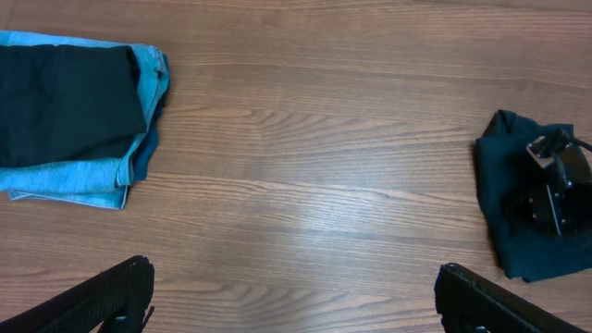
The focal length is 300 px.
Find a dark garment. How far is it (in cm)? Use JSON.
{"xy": [72, 118], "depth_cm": 39.7}
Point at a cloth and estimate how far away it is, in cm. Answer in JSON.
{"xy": [537, 255], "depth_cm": 44.8}
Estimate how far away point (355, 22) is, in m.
0.56
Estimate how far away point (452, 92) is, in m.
0.53
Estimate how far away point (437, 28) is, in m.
0.56
